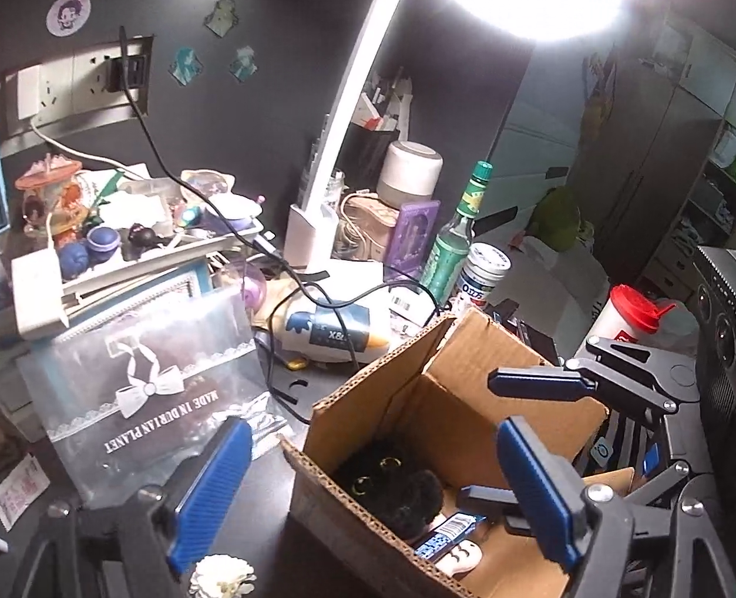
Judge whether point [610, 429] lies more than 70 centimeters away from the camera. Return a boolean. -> false
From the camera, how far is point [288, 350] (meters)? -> 0.422 meters from the camera.
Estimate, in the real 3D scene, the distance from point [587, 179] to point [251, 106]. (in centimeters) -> 252.4 centimeters
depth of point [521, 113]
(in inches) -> Approximately 33.1 inches.
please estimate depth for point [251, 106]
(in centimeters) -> Estimated at 43.0 centimeters.
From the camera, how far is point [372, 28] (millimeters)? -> It's 284 millimeters away.
